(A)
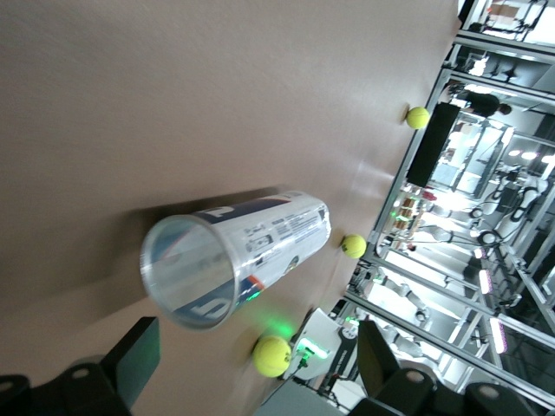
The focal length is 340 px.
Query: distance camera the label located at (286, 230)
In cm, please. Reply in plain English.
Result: It's 26.6 cm away.
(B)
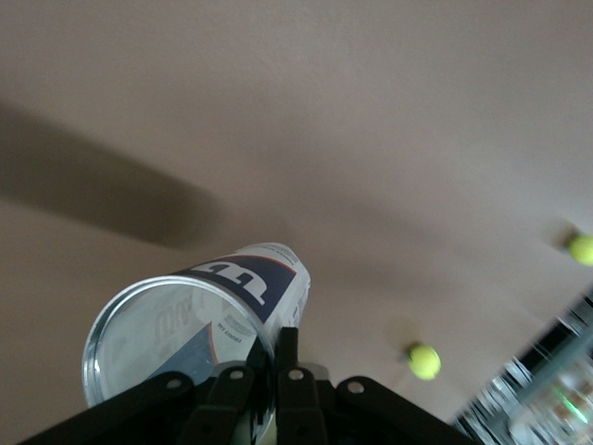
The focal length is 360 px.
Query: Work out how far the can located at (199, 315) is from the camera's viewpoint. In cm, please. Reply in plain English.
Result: Maybe 22.5 cm.
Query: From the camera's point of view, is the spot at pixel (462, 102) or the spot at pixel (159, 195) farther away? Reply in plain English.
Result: The spot at pixel (462, 102) is more distant.
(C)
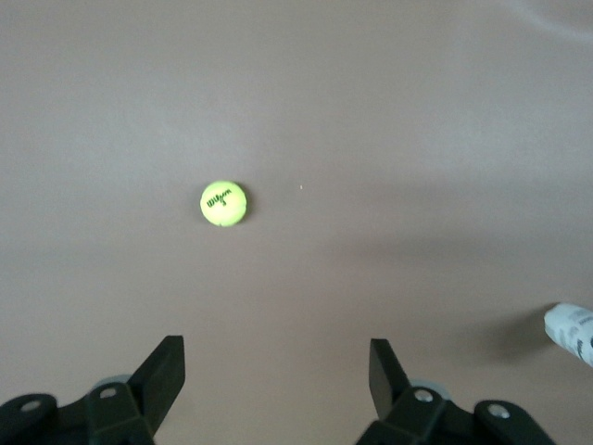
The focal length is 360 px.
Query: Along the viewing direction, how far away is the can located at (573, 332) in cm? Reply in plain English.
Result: Its depth is about 55.0 cm.
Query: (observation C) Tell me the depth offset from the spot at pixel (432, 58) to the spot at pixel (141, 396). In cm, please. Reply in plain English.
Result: Looks like -43.4 cm.
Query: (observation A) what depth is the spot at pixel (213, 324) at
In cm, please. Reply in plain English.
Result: 21.5 cm from the camera.
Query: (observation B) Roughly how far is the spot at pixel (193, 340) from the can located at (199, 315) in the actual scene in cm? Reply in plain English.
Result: Estimated: 1.8 cm.
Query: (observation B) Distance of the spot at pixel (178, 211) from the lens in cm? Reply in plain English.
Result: Its depth is about 37.8 cm.
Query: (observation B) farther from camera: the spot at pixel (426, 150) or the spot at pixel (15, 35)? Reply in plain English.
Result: The spot at pixel (426, 150) is further.
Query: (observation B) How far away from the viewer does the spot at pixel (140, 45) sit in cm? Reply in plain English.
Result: 28.4 cm or so.
